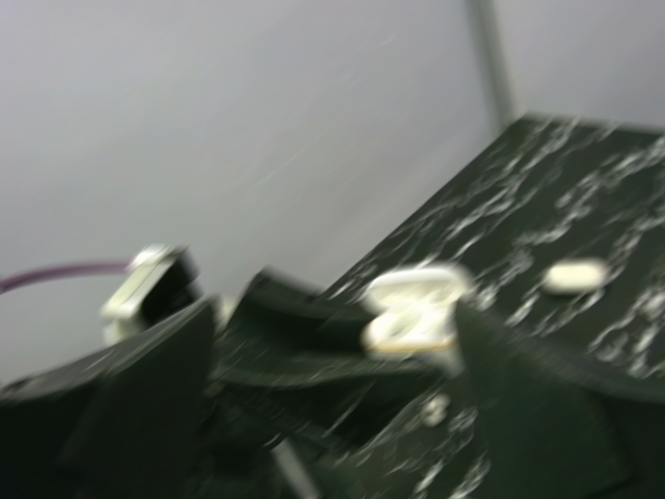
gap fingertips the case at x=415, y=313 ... 0.061 metres
